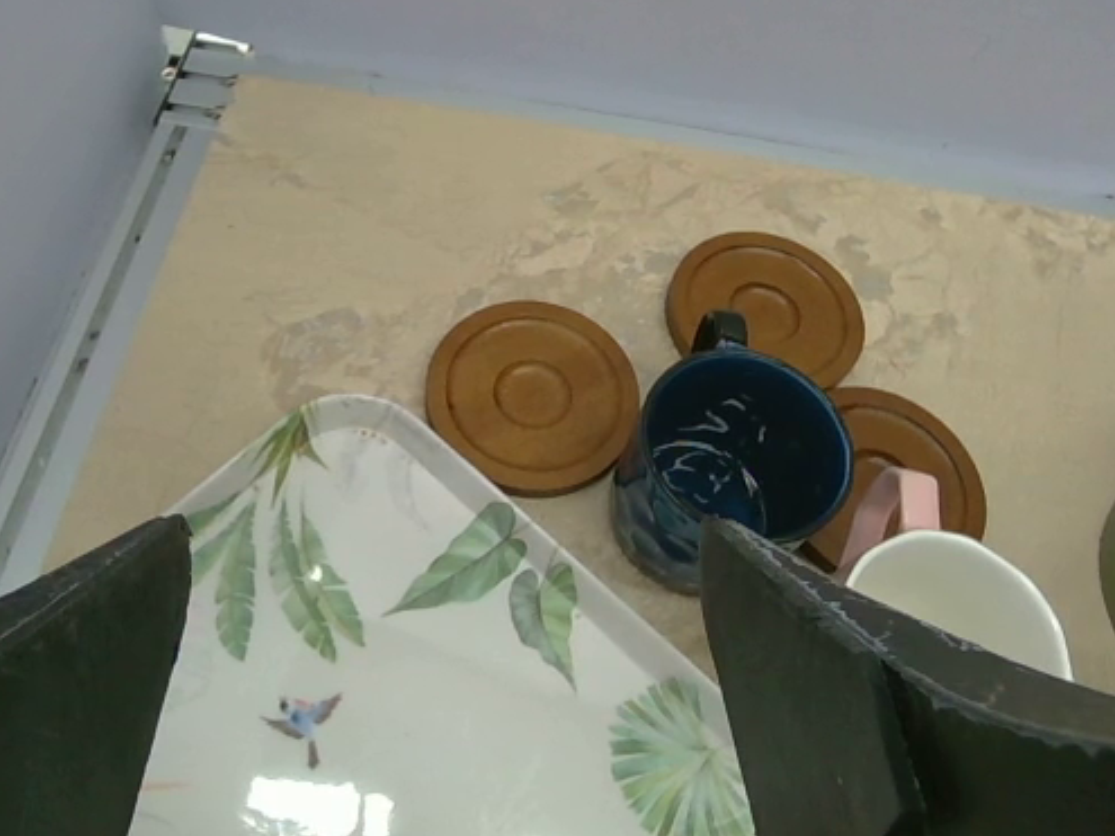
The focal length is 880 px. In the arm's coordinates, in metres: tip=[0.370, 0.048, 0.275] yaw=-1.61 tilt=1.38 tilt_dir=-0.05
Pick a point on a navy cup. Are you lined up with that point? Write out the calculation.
Navy cup: pixel (737, 440)
Going straight down, the gripper lands at: (423, 760)
Gap right in the picture ~ 0.141 m
Gap up in the picture ~ 0.135 m
Picture right, in the arm's axes = (cos(yaw), sin(yaw)) = (cos(-1.61), sin(-1.61)) = (-0.039, -0.999)
Picture up, in the arm's axes = (-sin(yaw), cos(yaw)) = (0.999, -0.039)
Move = gap right * picture right + gap up * picture up = 0.141 * (-0.039, -0.999) + 0.135 * (0.999, -0.039) = (0.129, -0.146) m
New position = tip + move = (0.370, 0.048) + (0.129, -0.146) = (0.499, -0.098) m
Length of the move = sqrt(0.129**2 + (-0.146)**2) = 0.195 m
Lined up (within 0.02 m)? 0.195 >= 0.02, so no
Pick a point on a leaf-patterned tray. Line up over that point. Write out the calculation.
Leaf-patterned tray: pixel (413, 695)
Going straight down, the gripper lands at: (423, 760)
Gap right in the picture ~ -0.005 m
Gap up in the picture ~ 0.026 m
Picture right, in the arm's axes = (cos(yaw), sin(yaw)) = (cos(-1.61), sin(-1.61)) = (-0.039, -0.999)
Picture up, in the arm's axes = (-sin(yaw), cos(yaw)) = (0.999, -0.039)
Move = gap right * picture right + gap up * picture up = -0.005 * (-0.039, -0.999) + 0.026 * (0.999, -0.039) = (0.026, 0.004) m
New position = tip + move = (0.370, 0.048) + (0.026, 0.004) = (0.396, 0.052) m
Length of the move = sqrt(0.026**2 + 0.004**2) = 0.026 m
Lined up already (within 0.02 m)? 0.026 >= 0.02, so no
